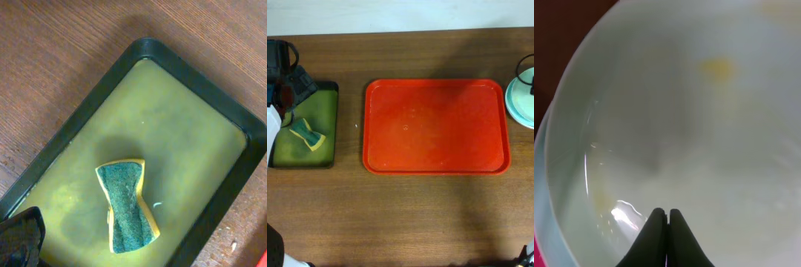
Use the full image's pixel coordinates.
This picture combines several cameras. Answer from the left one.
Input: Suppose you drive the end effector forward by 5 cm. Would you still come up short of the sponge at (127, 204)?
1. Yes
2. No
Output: 1
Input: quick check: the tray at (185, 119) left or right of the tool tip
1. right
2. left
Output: 1
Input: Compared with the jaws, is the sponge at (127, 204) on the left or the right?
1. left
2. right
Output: 1
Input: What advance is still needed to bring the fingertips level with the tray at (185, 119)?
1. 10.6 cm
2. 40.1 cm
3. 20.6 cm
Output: 3
